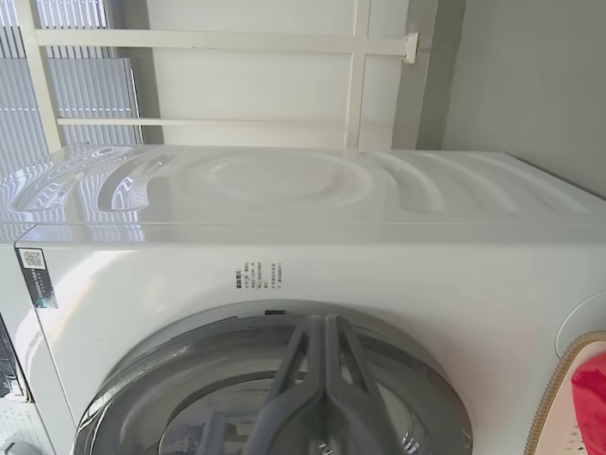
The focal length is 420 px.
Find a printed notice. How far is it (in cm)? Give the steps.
Pixel: (260, 276)
Endpoints: (235, 275), (283, 275)
Span in pixels = 283 - 235 = 48 px
Real span ≈ 4.6 cm
Depth = focal length · real span / span in pixels = 420 · 4.6 / 48 = 40.2 cm
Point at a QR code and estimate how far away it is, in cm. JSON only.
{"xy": [30, 255], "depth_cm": 37.6}
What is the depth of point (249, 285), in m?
0.396
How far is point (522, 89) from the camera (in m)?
0.753
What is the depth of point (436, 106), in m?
1.053
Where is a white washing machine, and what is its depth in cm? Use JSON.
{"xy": [122, 279], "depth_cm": 39.5}
